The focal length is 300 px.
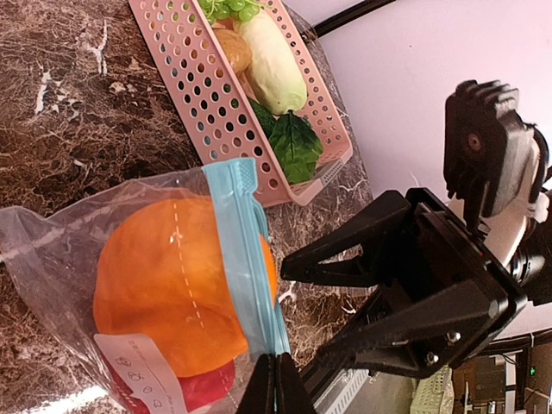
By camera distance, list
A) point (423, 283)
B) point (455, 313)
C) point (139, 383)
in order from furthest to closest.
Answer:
1. point (423, 283)
2. point (139, 383)
3. point (455, 313)

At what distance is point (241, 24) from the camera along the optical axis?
0.326 metres

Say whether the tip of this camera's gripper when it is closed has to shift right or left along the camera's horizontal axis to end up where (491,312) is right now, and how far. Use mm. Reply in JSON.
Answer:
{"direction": "right", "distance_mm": 94}

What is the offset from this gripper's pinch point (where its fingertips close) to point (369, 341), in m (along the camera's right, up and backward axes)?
(0.038, 0.000, -0.014)

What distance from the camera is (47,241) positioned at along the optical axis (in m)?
0.157

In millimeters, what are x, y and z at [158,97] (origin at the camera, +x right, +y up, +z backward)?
(-106, 107, -257)

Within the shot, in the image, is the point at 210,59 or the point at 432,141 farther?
the point at 432,141

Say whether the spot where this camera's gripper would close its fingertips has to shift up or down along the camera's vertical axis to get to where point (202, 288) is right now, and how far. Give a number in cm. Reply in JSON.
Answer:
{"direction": "up", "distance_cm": 2.4}

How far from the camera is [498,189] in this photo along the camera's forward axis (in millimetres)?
95

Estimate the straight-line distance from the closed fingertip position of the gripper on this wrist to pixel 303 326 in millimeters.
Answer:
275

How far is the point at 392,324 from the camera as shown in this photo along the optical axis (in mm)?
107

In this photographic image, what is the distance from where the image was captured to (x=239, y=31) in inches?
13.01

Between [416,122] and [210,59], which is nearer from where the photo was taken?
[210,59]

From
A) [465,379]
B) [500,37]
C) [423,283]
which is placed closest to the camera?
[423,283]

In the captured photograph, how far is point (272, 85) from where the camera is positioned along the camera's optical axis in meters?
0.310

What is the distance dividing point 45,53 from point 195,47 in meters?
0.131

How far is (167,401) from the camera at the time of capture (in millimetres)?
129

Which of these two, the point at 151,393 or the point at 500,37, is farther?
the point at 500,37

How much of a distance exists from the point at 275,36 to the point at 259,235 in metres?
0.322

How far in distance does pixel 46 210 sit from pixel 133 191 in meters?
0.070

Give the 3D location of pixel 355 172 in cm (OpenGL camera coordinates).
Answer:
(19.5, 7.8, -63.9)

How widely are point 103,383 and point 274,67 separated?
34.0 cm

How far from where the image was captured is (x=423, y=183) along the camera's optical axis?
0.692 m

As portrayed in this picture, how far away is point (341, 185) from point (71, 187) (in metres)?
0.471

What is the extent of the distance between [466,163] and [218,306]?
0.121 metres

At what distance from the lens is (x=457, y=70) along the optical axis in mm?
597

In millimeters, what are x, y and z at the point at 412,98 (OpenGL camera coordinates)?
(381, 289, -682)
